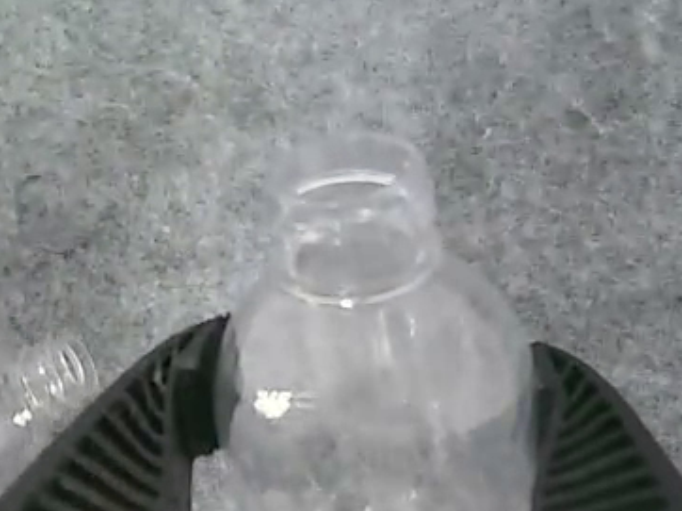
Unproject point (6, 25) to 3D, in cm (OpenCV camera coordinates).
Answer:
(-10.8, -7.4, 27.6)

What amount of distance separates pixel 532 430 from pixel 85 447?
0.192ft

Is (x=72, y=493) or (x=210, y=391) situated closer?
(x=72, y=493)

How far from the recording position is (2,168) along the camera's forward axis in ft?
0.874

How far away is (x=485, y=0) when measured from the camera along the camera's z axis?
0.820 ft

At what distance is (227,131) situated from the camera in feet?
0.838

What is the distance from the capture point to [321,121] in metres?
0.251

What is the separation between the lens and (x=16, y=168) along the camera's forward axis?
0.871ft

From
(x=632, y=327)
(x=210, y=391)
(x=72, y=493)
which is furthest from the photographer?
(x=632, y=327)

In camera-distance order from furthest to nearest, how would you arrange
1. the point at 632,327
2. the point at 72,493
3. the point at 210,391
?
the point at 632,327 > the point at 210,391 > the point at 72,493

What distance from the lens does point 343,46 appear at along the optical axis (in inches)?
10.00

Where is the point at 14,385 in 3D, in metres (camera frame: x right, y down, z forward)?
(-0.095, 0.038, 0.253)

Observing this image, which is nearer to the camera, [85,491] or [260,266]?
[85,491]

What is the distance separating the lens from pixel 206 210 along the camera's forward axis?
25.2cm

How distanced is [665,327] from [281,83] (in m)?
0.130

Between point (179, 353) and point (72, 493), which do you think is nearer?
point (72, 493)

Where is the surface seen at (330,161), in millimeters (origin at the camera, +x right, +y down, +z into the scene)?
(-3, -27, 245)

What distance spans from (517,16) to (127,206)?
129 millimetres

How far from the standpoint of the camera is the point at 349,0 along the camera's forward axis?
0.257m

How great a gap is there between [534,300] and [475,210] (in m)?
0.030

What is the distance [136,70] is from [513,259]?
12.9cm

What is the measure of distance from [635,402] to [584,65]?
9.6cm

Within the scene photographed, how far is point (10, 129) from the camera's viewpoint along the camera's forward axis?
26.8 centimetres
